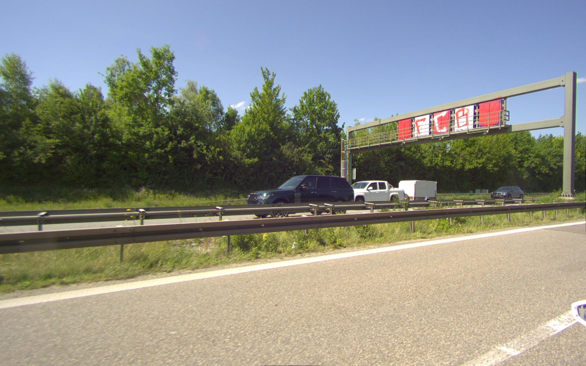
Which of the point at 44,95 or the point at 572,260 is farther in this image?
the point at 44,95

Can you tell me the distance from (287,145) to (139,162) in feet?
49.4

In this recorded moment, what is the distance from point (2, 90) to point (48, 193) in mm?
8602

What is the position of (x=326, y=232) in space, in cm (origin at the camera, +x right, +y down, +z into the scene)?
(78, 115, 758)

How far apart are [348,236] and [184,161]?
26.0 metres

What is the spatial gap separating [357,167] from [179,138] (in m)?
22.2

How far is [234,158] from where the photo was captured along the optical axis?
30108mm

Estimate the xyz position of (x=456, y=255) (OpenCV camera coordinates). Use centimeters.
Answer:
(330, 138, 617)

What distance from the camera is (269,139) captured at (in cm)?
3287

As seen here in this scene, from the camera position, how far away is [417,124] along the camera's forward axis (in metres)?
27.5

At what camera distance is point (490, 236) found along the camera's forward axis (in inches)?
333

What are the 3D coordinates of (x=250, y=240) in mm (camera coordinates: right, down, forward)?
(-1042, 1243, 7010)

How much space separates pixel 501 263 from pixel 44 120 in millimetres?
30540

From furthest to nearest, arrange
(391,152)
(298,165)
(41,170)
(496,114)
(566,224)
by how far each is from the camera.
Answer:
(391,152), (298,165), (41,170), (496,114), (566,224)

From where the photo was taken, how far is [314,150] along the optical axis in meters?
36.9

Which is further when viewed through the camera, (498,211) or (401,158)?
(401,158)

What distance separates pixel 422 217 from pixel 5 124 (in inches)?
1160

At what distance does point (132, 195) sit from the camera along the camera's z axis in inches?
988

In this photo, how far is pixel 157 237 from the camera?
5660 millimetres

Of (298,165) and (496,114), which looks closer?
(496,114)

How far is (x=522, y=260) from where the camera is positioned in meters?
5.81

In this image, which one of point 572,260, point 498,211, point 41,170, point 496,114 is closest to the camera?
point 572,260

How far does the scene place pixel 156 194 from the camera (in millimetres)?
26123
